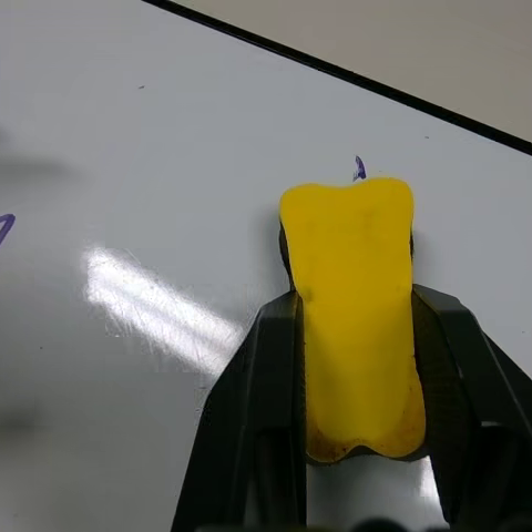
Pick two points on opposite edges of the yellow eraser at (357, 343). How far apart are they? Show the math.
True size ≈ 6.0 cm
Edges: (345, 187), (365, 446)
Size in pixels = √((365 - 345)² + (446 - 187)²) = 260 px
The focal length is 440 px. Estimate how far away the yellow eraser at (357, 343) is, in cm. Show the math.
Depth = focal length · true size / size in pixels = 440 · 6.0 / 260 = 10.2 cm
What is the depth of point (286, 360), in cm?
7.1
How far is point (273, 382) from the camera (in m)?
0.067
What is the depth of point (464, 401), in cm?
6.6
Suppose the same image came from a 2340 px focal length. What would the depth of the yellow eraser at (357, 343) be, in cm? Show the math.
Depth = focal length · true size / size in pixels = 2340 · 6.0 / 260 = 54.0 cm
